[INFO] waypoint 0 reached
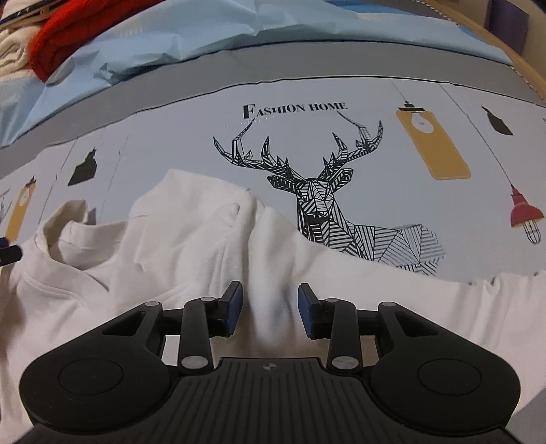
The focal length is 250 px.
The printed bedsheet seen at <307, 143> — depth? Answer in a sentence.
I'd say 9.6 inches.
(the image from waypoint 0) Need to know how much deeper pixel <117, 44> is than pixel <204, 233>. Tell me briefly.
Around 7.9 inches, I think.
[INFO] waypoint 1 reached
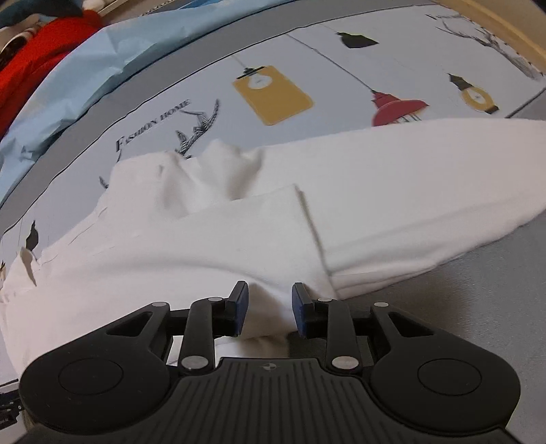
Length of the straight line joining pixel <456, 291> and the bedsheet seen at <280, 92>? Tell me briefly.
roughly 10.3 inches
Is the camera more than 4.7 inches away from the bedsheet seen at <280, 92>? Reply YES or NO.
YES
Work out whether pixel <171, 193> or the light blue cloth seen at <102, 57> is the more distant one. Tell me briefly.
the light blue cloth seen at <102, 57>
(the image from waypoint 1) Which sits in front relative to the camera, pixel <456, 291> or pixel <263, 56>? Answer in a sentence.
It's pixel <456, 291>.
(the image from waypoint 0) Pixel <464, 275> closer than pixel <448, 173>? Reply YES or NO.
YES
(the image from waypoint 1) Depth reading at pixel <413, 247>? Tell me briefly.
About 6.5 inches from the camera.
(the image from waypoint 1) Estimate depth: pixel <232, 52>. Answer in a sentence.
The depth is 12.9 inches.
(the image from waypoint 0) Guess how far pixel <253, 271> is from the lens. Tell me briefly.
Close to 5.7 inches.
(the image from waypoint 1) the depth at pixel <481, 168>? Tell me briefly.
6.9 inches or so.
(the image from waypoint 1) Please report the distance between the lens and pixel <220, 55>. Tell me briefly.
Somewhere near 13.1 inches.
